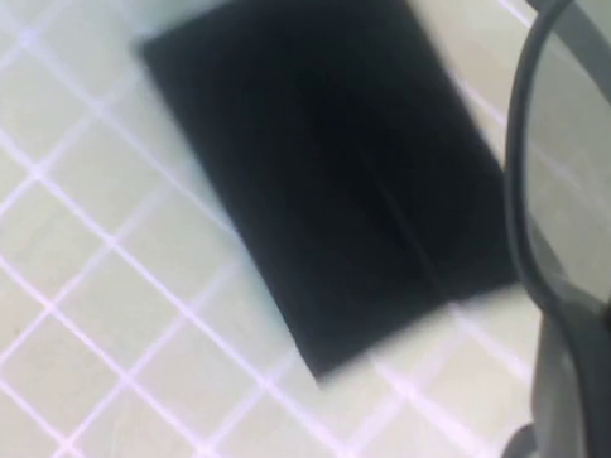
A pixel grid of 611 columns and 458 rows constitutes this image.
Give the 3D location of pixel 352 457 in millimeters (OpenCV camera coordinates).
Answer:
(21, 100, 336)

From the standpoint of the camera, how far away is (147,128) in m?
0.352

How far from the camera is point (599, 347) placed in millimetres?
99

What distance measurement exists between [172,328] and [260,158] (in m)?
0.086

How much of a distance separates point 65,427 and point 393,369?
148mm

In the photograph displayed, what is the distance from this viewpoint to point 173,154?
0.350 metres

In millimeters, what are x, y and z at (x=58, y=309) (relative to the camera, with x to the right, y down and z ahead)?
(-111, 36, 350)

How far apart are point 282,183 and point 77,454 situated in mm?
151

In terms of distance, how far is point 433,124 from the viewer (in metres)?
0.342

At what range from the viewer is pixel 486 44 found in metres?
0.341

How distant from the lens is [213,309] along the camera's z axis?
344 mm

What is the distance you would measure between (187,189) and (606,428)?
0.936 ft

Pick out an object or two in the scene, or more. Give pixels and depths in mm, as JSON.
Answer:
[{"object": "lens", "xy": [578, 159], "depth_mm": 335}, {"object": "case", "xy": [326, 159], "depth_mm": 345}]

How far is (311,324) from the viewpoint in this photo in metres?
0.340

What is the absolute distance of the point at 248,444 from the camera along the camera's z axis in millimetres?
340
